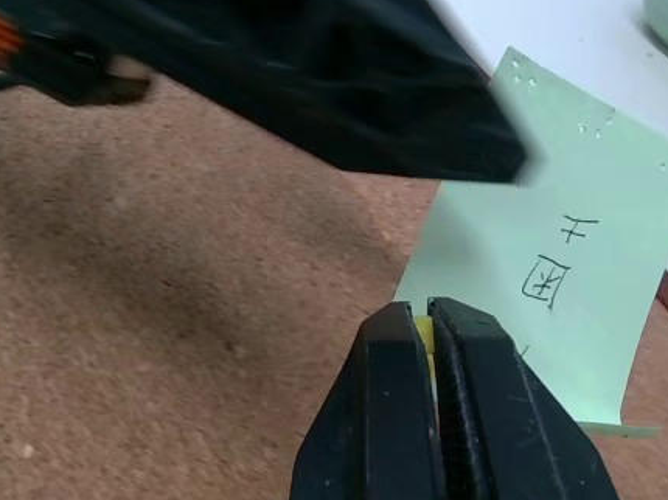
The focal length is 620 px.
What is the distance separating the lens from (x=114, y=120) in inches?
8.78

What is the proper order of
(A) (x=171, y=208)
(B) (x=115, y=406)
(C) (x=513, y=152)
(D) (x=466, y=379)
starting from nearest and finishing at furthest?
(D) (x=466, y=379) → (C) (x=513, y=152) → (B) (x=115, y=406) → (A) (x=171, y=208)

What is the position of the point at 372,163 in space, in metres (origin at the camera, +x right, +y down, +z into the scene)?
(0.007, -0.015, 0.111)

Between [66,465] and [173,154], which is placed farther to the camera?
[173,154]

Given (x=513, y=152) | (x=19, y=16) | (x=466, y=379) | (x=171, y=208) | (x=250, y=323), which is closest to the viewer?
(x=466, y=379)

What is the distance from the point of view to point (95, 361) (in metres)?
0.160

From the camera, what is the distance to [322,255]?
208 mm

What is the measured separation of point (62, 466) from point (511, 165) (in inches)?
4.78

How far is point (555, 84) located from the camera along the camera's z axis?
141 millimetres

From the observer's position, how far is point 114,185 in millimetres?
202

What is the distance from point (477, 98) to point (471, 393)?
0.195 ft

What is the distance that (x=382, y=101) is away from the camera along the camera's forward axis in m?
0.099

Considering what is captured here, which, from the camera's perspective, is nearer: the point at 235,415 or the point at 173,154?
the point at 235,415

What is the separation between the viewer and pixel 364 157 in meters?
0.108

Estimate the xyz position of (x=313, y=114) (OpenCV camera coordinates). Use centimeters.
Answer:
(-0.3, -2.1, 9.6)

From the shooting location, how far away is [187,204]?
20.6 cm

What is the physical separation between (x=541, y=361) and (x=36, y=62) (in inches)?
4.26

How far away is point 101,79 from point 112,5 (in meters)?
0.021

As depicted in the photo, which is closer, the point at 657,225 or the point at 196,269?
the point at 657,225

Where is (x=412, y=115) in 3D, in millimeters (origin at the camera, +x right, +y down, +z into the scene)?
(13, -23, 103)

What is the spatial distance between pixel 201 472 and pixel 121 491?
0.061ft

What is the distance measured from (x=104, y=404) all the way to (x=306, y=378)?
0.054 meters

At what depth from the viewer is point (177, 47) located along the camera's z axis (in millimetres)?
89
